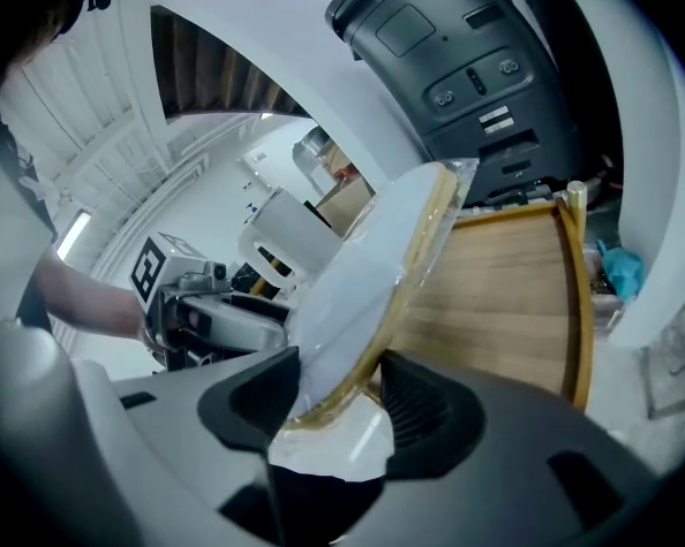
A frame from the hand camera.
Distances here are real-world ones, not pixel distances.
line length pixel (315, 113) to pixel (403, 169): 430mm.
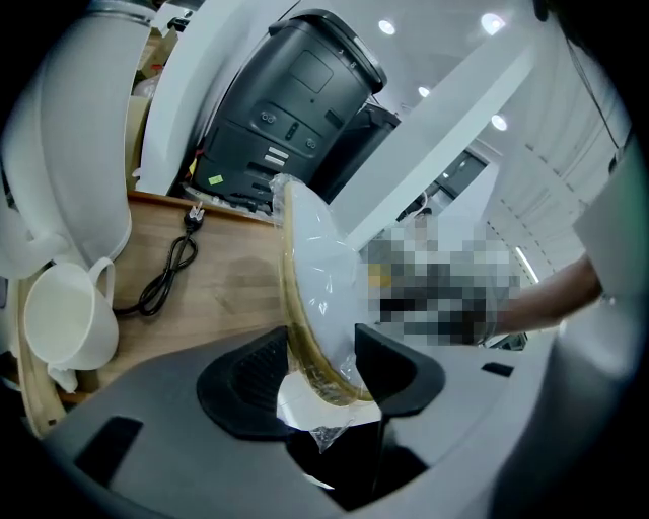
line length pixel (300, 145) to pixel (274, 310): 713mm.
